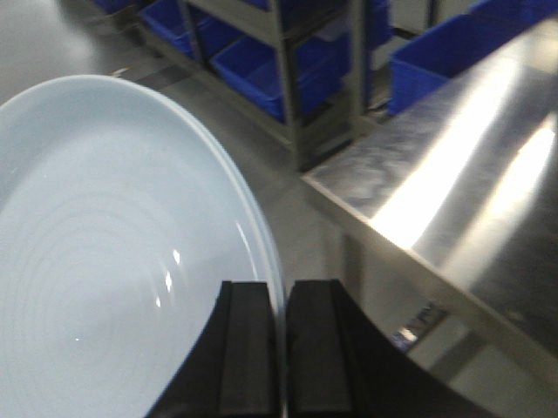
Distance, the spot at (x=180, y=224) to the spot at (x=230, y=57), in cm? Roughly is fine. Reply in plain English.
The spot at (x=230, y=57) lies at a distance from the spot at (x=180, y=224) of about 185 centimetres.

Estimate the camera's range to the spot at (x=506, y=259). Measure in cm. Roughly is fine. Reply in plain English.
From the viewpoint of this photo, the spot at (x=506, y=259) is 37 centimetres away.

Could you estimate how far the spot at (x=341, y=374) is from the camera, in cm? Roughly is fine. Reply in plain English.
The distance between the lens and the spot at (x=341, y=374) is 8 centimetres.

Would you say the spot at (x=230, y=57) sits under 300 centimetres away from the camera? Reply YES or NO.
YES

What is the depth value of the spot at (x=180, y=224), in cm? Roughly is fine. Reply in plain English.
The spot at (x=180, y=224) lies at roughly 16 centimetres from the camera.

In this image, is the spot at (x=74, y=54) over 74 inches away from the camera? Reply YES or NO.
YES

